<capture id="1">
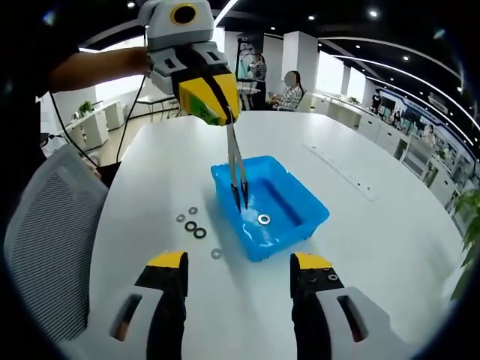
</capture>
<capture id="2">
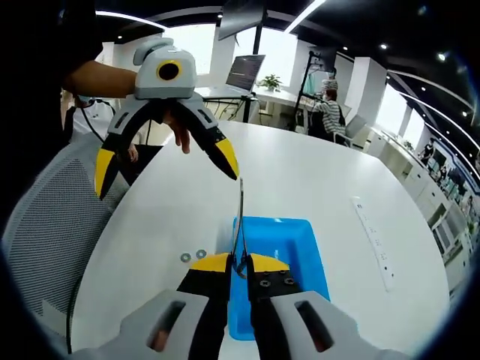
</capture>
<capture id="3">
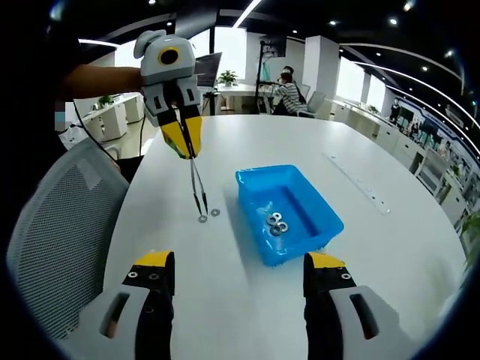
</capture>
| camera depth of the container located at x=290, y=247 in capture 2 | 10 inches |
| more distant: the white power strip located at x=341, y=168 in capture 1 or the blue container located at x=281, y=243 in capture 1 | the white power strip |
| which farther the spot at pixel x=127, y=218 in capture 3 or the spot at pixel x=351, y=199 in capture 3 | the spot at pixel x=351, y=199 in capture 3 |
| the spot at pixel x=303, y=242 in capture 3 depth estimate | 7 inches |
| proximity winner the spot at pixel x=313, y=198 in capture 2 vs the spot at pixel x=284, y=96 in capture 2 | the spot at pixel x=313, y=198 in capture 2 |
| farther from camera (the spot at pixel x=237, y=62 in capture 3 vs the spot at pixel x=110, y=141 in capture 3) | the spot at pixel x=237, y=62 in capture 3 |
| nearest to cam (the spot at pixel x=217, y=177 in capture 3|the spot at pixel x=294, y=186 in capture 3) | the spot at pixel x=294, y=186 in capture 3 |
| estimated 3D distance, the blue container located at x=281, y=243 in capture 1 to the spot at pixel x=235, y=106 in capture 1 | 6 inches |
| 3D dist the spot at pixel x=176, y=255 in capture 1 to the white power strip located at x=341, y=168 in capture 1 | 18 inches |
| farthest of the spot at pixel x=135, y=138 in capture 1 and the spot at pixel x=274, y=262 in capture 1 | the spot at pixel x=135, y=138 in capture 1 |
